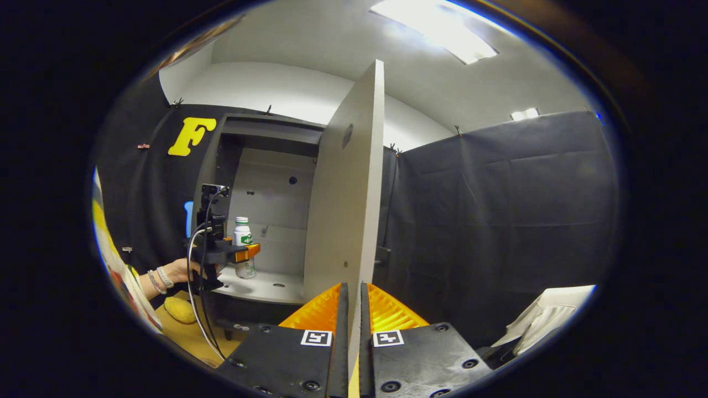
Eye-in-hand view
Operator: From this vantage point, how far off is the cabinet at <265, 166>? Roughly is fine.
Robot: Approximately 66 cm
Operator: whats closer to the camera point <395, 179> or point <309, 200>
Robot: Point <309, 200>
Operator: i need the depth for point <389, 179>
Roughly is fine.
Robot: Approximately 127 cm
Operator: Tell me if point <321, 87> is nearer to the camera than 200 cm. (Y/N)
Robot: Y
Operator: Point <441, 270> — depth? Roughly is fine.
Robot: Approximately 83 cm
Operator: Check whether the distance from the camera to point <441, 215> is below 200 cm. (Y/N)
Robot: Y
